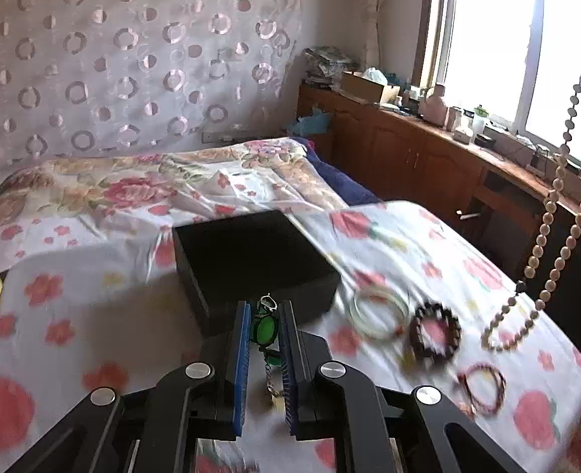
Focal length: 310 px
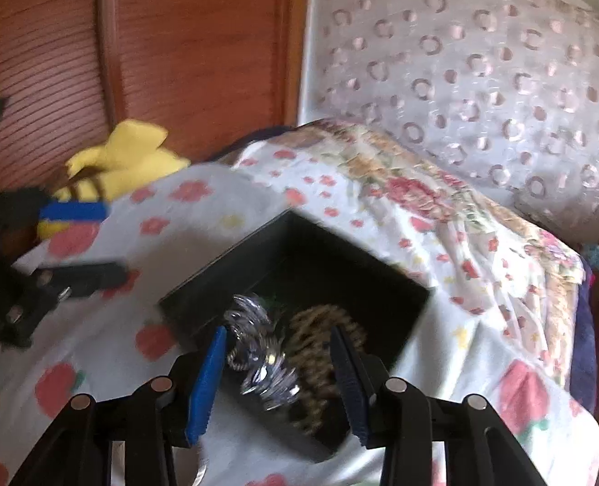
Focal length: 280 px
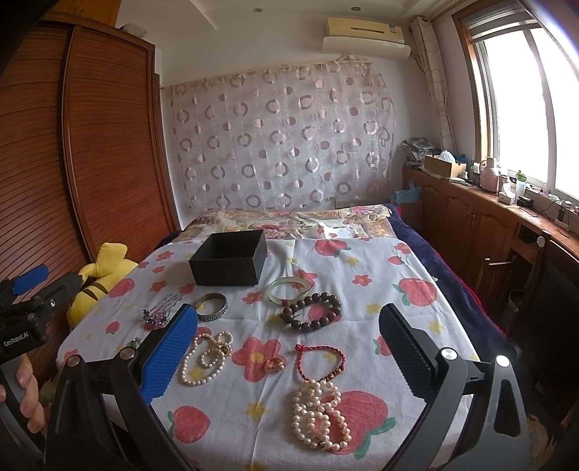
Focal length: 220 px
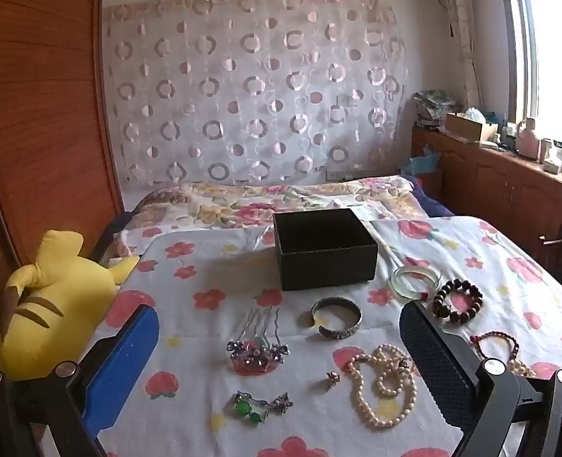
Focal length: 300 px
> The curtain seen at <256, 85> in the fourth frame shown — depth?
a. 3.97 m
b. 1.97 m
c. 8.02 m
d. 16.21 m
b. 1.97 m
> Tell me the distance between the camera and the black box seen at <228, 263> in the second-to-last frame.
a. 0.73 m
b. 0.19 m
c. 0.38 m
c. 0.38 m
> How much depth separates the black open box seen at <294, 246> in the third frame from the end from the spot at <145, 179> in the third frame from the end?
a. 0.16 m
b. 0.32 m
b. 0.32 m
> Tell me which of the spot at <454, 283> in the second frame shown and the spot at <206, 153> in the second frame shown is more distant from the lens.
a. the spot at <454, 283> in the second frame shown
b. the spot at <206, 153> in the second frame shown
b. the spot at <206, 153> in the second frame shown
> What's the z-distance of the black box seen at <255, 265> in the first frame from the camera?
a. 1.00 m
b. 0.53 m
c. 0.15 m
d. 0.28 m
d. 0.28 m
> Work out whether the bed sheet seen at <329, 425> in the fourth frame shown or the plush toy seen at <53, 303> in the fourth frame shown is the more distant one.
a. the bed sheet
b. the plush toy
b. the plush toy
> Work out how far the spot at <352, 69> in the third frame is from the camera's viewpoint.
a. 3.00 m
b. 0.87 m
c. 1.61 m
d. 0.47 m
c. 1.61 m
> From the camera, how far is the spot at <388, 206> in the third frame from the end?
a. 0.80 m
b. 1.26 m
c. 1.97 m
a. 0.80 m
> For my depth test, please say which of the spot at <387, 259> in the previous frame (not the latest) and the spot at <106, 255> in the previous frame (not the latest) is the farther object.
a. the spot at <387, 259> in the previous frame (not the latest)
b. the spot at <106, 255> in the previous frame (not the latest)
b. the spot at <106, 255> in the previous frame (not the latest)
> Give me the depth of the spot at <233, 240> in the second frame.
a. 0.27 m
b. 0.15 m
a. 0.27 m
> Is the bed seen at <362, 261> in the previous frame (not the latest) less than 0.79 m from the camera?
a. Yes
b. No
a. Yes
